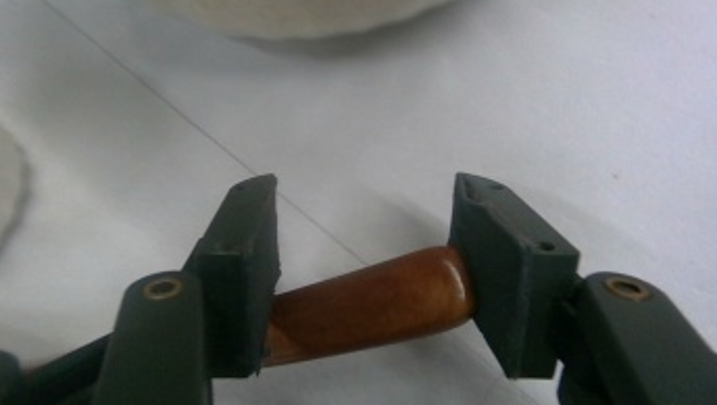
Input: If I'm looking through this camera, how far away is the surface at column 634, row 24, in mm?
Output: 139
Input: Which one is less deep in the scene, the surface at column 474, row 245 or the surface at column 176, row 310?
Output: surface at column 176, row 310
Input: what is distance between the surface at column 486, row 184 and the surface at column 665, row 1
[mm]
Output: 100
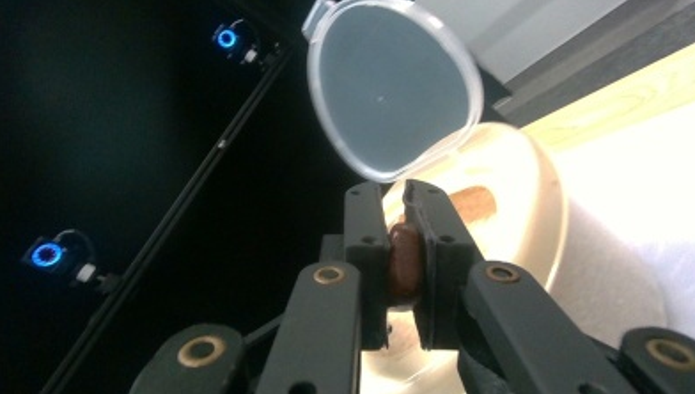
Input: If I'm looking through this camera, how far away is the surface at column 320, row 91, in mm?
Output: 327
Input: Which one is less deep in the scene, the surface at column 211, row 93 or the surface at column 474, row 47?
Output: surface at column 211, row 93
Input: what is distance between the surface at column 149, row 75 and the surface at column 263, row 229
[mm]
Output: 613
